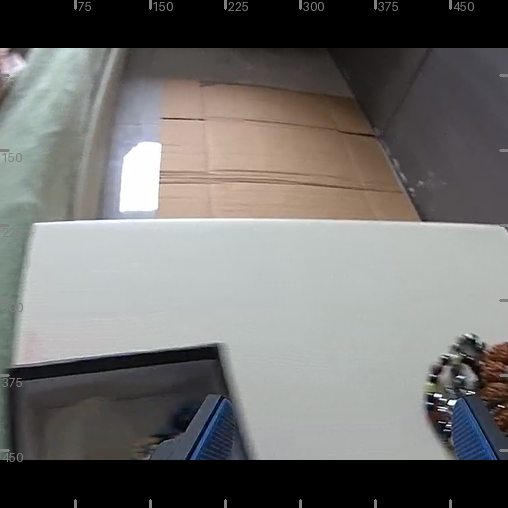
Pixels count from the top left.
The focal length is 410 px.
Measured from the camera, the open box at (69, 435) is 16.5 cm away.
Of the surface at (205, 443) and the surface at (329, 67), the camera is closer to the surface at (205, 443).
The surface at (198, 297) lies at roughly 26.3 cm from the camera.
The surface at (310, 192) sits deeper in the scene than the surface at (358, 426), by 80.7 cm.
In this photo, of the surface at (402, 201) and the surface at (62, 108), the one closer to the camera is the surface at (62, 108).
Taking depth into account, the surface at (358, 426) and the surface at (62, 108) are 41.5 cm apart.
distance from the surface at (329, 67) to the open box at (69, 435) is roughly 168.0 cm
